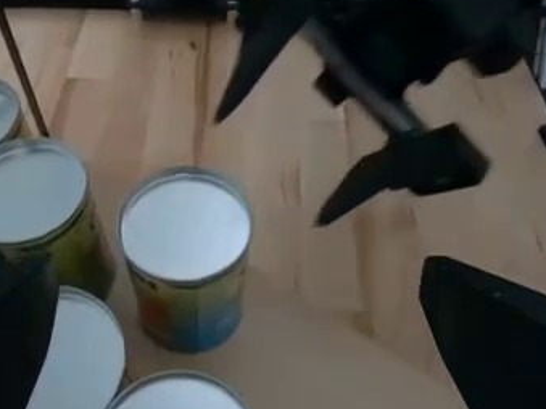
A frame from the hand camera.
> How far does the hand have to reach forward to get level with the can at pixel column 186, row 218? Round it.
Estimated 14 centimetres.
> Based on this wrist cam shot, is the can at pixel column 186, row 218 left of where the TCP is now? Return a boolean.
true
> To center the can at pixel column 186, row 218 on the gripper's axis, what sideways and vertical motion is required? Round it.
The gripper should go 2 centimetres left and 4 centimetres down.
